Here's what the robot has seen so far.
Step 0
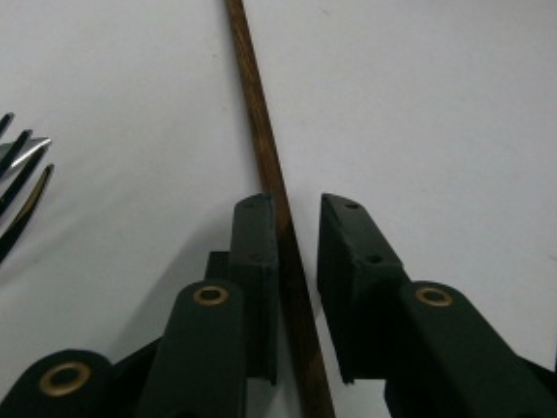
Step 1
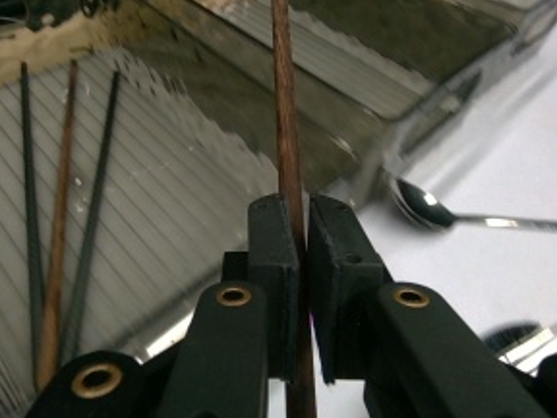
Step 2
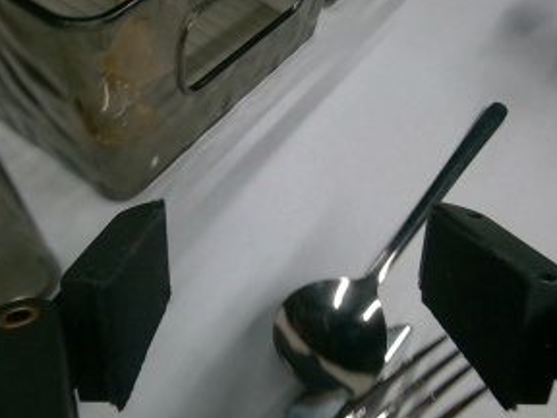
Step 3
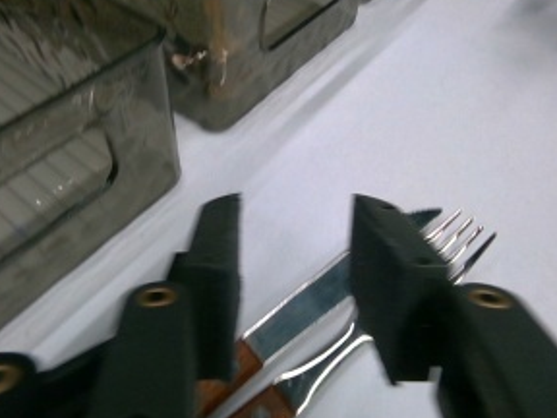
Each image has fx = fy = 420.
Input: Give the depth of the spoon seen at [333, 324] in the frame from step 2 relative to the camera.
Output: 5.3 inches
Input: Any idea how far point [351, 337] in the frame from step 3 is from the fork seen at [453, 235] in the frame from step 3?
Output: 2.9 inches
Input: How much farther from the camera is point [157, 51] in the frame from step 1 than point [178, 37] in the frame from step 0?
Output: 4.5 inches
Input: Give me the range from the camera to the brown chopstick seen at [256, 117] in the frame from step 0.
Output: 5.2 inches
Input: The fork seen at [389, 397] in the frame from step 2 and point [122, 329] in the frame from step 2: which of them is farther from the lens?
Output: the fork seen at [389, 397] in the frame from step 2
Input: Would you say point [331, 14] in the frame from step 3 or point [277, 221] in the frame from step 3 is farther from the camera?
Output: point [331, 14] in the frame from step 3
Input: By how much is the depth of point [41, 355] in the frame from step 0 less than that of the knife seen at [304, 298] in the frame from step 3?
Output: 2.9 inches
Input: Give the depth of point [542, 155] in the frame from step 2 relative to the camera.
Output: 8.4 inches
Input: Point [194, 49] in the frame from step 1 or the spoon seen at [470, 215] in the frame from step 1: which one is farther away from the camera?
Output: the spoon seen at [470, 215] in the frame from step 1
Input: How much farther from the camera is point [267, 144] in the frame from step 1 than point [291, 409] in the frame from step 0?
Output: 5.1 inches
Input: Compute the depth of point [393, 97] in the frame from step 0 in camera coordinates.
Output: 5.8 inches
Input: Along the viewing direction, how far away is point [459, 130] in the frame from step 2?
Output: 8.4 inches
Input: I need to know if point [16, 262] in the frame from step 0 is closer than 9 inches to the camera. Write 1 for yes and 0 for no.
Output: 1
